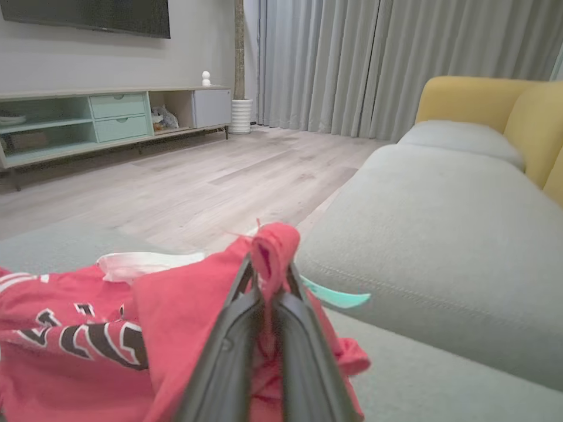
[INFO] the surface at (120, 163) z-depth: 82.1 in
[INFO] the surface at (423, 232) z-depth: 20.8 in
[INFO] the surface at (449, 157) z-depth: 42.8 in
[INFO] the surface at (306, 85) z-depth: 140.4 in
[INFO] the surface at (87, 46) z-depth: 78.5 in
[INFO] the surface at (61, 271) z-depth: 13.9 in
